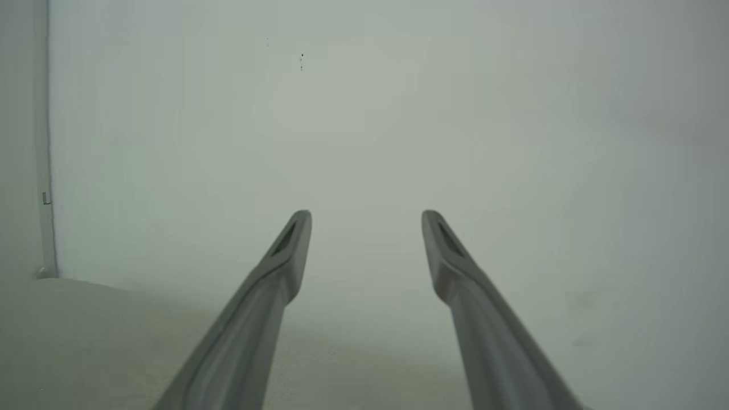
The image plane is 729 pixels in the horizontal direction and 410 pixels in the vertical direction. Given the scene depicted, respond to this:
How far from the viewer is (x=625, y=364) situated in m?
0.542

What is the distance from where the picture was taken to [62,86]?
715mm

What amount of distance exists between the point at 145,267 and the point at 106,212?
0.619ft

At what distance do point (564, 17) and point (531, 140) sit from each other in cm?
24.0

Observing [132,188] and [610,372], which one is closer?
[610,372]

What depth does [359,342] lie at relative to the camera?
0.633 meters

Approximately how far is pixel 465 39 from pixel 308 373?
65.3cm

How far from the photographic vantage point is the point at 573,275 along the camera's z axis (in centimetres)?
54.6

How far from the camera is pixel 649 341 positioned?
0.530 meters

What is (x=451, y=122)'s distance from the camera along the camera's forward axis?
1.847 feet

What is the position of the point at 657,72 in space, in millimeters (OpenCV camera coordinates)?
(554, -244, 482)

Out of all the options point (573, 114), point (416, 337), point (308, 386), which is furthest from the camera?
point (416, 337)

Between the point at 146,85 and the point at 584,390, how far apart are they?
1.242 meters

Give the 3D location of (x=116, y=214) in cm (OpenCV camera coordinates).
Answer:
(-66.7, 3.3, 72.3)

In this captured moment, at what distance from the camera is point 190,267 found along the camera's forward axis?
69.7cm

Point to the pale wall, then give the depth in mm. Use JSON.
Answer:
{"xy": [365, 114], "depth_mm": 591}

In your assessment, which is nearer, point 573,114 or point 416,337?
point 573,114

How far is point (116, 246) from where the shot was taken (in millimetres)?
736
